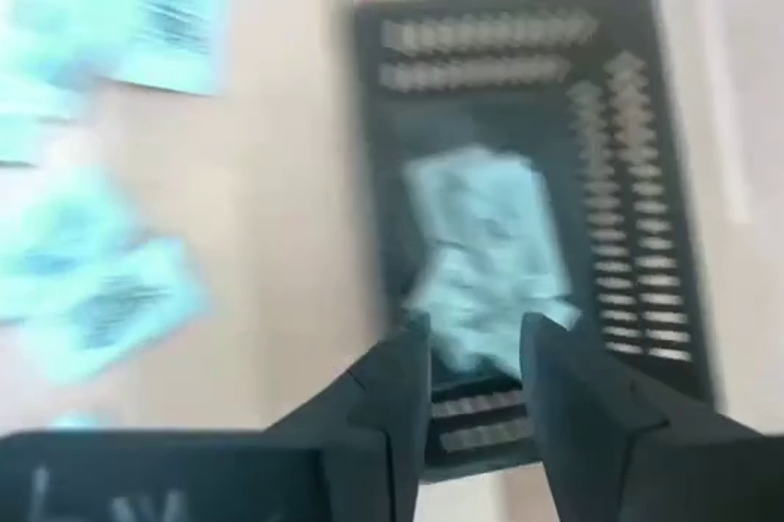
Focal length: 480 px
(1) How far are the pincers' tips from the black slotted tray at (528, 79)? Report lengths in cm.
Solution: 14.4 centimeters
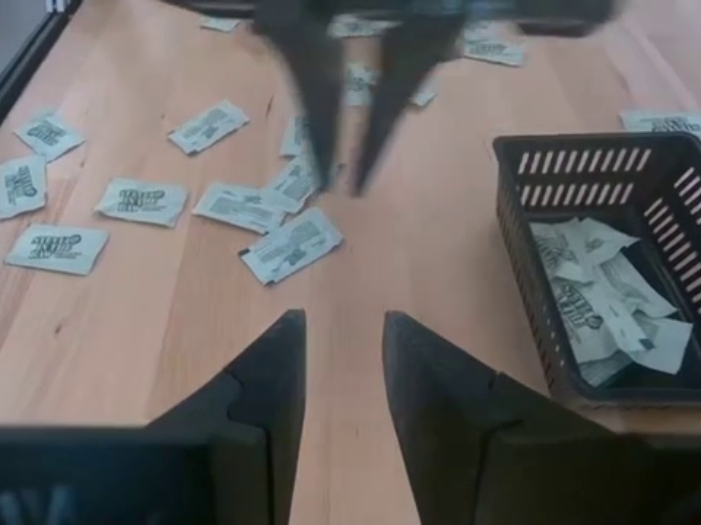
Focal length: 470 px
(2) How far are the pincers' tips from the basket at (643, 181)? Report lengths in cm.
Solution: 27.6 centimeters
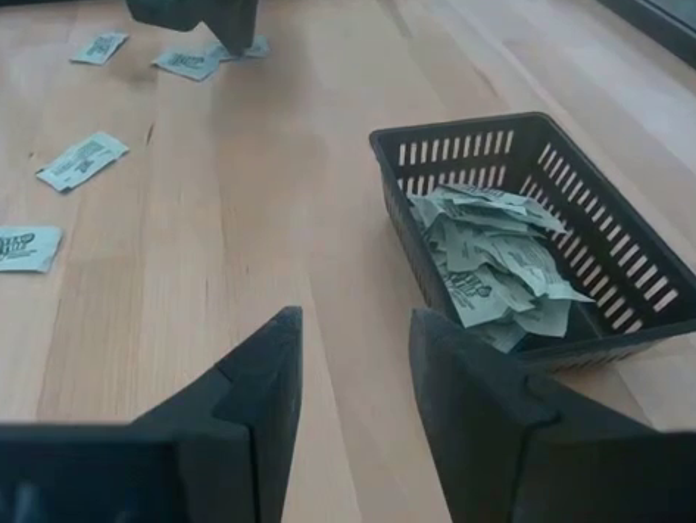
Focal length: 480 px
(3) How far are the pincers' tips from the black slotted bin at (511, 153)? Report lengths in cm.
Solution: 23.6 centimeters
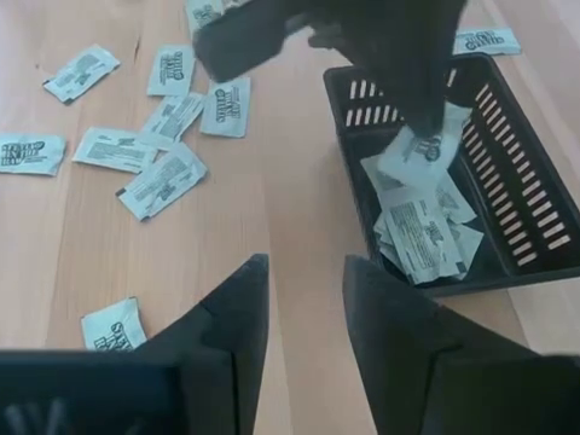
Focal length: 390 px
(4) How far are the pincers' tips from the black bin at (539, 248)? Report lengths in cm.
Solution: 18.5 centimeters
